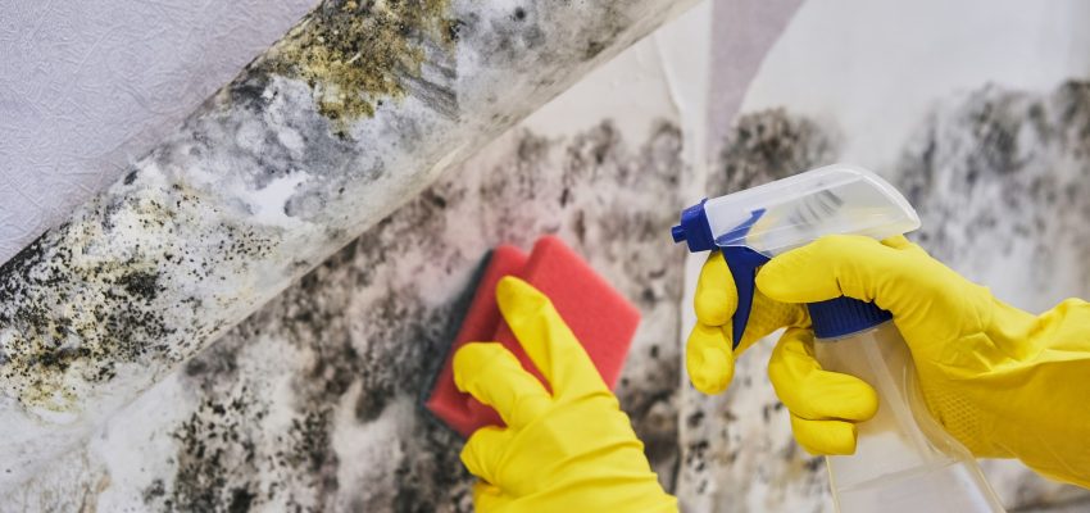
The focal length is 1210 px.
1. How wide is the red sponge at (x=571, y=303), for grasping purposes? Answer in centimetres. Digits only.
8.3
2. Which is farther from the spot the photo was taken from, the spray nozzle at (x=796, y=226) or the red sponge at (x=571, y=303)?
red sponge
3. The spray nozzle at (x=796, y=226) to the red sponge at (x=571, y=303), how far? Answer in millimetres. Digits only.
151
